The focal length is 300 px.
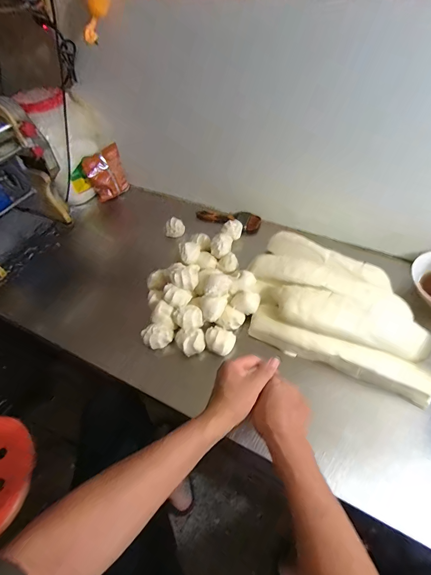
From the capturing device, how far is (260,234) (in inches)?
36.76

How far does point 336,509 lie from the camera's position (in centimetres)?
33.2

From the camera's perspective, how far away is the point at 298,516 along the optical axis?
336mm

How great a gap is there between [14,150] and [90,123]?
0.267 metres

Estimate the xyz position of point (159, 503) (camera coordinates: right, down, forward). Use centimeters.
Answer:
(-7.2, 27.7, 38.7)

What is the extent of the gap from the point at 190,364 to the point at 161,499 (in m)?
0.314

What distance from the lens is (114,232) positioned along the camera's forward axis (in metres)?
1.143

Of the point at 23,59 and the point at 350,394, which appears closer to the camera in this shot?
the point at 350,394

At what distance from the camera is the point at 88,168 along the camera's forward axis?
966 millimetres

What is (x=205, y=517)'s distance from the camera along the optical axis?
945 millimetres

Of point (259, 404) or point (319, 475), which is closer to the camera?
point (319, 475)

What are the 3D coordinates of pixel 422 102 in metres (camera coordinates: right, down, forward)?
(0.508, -0.453, 0.741)

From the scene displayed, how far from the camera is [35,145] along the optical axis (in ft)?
2.496

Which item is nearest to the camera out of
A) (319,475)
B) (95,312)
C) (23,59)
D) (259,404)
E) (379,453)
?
(319,475)

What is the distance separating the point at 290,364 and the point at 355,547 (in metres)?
0.402

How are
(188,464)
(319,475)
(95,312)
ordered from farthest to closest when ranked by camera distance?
(95,312), (188,464), (319,475)

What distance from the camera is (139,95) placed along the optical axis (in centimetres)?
87.0

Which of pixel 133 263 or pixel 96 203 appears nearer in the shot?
pixel 96 203

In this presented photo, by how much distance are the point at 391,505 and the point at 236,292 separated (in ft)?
1.593

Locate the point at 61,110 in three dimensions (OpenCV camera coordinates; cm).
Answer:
(-43.7, -50.2, 85.8)

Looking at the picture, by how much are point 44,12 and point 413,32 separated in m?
0.872

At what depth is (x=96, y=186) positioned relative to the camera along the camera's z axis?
1017 millimetres

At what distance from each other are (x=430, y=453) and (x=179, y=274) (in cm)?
60.4
